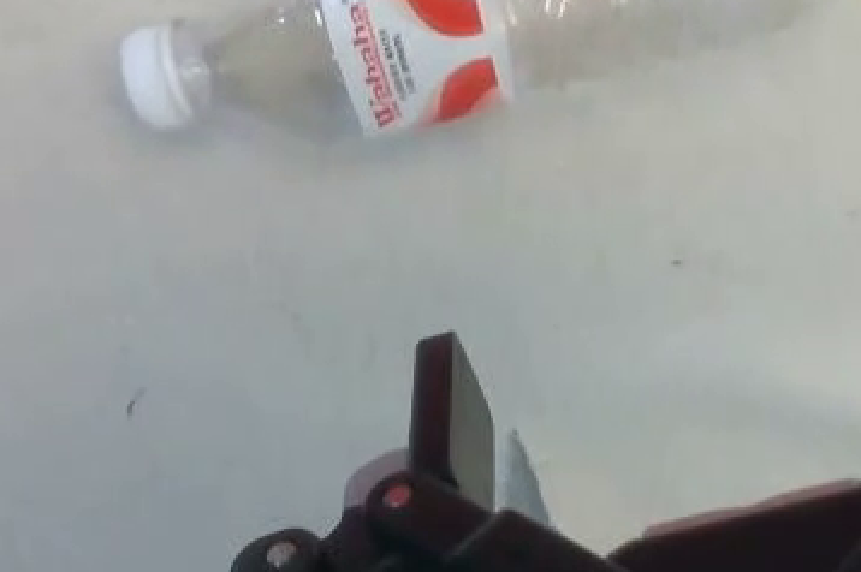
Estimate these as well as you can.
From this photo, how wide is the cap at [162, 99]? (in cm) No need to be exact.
About 2 cm.
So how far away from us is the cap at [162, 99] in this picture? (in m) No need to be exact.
About 0.47 m.
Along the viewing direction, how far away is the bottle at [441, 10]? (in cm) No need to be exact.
About 44 cm.
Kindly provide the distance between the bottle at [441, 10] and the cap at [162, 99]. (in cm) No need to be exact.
About 10 cm.
